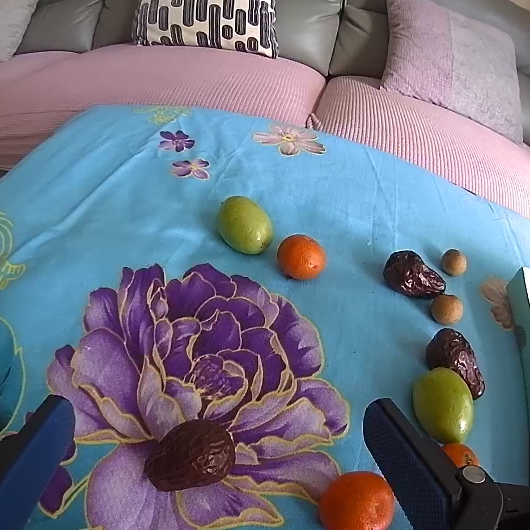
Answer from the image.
Query: Which one is more in the foreground, the wrinkled dark date at column 191, row 456 or the grey sofa at column 306, row 24? Reply in plain English.
Result: The wrinkled dark date, by the look of it.
Query: From the camera, how far is the orange at column 301, row 255? Reply in plain English.
Result: Roughly 9.2 inches from the viewpoint.
Query: Quick check: width of the orange at column 301, row 255? Reply in plain English.
Result: Around 1.4 inches, I'd say.
Query: Say the depth of the green fruit at column 443, row 405. Reply in plain English.
Result: Roughly 6.3 inches.
